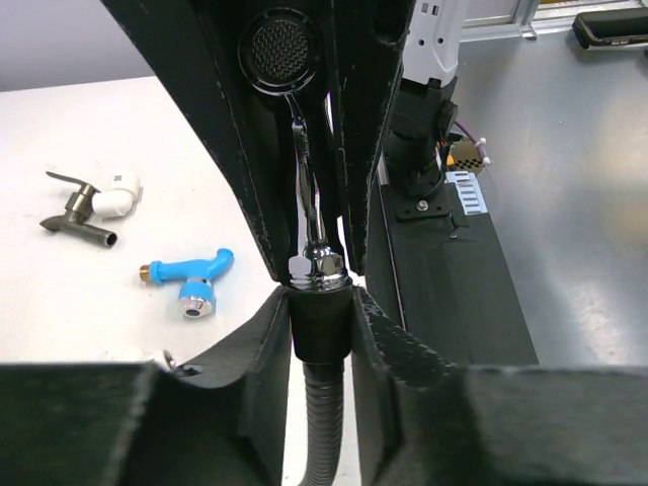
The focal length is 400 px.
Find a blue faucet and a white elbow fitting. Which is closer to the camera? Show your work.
Blue faucet: pixel (196, 301), depth: about 43.3 cm
White elbow fitting: pixel (113, 203), depth: about 51.4 cm
Depths: 43.3 < 51.4
Closer to the camera: blue faucet
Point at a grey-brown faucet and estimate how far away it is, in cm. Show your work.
Position in the image: (71, 222)
Opposite edges: (73, 234), (87, 183)
Apparent size = sqrt((87 - 73)^2 + (234 - 183)^2) = 53 px
Physical size: about 7.1 cm
Depth = focal length * physical size / apparent size = 400 * 7.1 / 53 = 53.6 cm
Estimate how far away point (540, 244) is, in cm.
47.7
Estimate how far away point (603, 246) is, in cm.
47.0
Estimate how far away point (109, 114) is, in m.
0.640
